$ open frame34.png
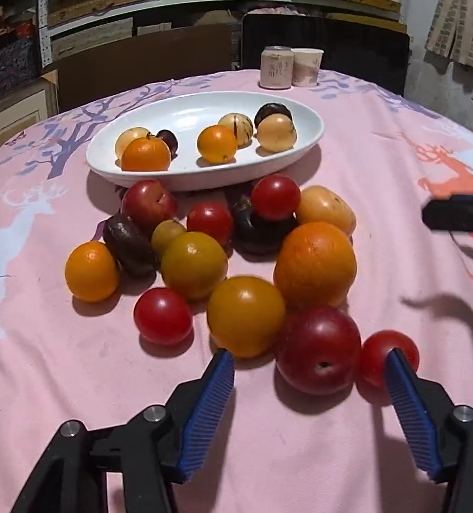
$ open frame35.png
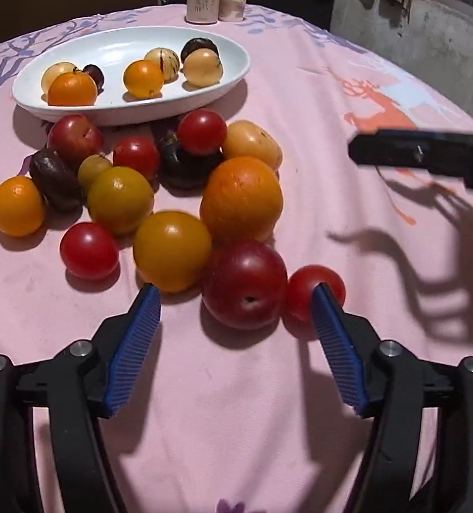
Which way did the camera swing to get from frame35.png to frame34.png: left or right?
left
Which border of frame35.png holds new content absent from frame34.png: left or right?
right
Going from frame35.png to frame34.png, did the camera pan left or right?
left
